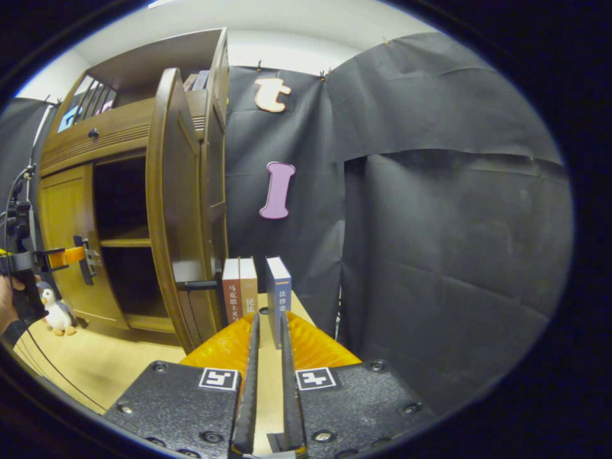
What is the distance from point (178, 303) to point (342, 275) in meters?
0.916

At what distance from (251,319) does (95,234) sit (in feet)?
1.291

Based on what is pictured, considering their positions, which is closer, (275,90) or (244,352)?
(244,352)

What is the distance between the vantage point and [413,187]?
1.852ft

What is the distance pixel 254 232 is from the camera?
0.839 m

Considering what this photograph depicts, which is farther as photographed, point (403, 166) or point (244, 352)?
point (403, 166)

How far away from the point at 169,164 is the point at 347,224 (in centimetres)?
86.4

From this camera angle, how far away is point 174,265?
113 mm

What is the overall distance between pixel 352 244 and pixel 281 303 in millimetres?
510

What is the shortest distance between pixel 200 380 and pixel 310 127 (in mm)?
1028

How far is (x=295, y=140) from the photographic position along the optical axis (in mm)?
828

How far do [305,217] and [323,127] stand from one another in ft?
1.671

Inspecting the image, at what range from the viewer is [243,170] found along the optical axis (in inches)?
30.66

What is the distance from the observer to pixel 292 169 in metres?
0.838

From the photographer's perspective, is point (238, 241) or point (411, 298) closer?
point (411, 298)

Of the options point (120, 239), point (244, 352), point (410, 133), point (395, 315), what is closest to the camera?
point (244, 352)

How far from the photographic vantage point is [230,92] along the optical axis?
69.9cm

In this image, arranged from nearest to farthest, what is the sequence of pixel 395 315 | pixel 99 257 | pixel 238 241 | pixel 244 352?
pixel 244 352 < pixel 99 257 < pixel 395 315 < pixel 238 241

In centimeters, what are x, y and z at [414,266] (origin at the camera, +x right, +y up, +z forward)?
(35.7, -13.0, 58.2)

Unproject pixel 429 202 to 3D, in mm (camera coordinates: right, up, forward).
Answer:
(372, 91, 521)

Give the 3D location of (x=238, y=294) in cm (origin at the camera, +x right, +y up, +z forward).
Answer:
(-11.5, -13.0, 32.3)

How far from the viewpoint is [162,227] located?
0.101m

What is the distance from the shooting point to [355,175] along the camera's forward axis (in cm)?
83.9
